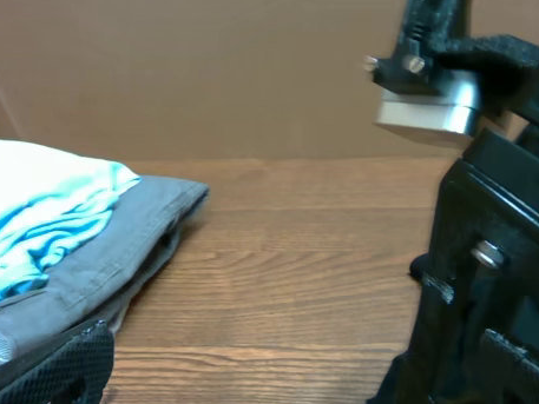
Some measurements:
> Q: lateral offset of the grey garment at (103, 272) from the end effector's fingertips.
0.147 m left.
> What forward advance puts the fingertips level with the light blue garment at (17, 202)?
About 0.207 m.
> Compared with the jaws, is the light blue garment at (17, 202) on the left or the right?
Left.
> How much more must the gripper move forward for its fingers to be level with the grey garment at (103, 272)?
About 0.166 m.
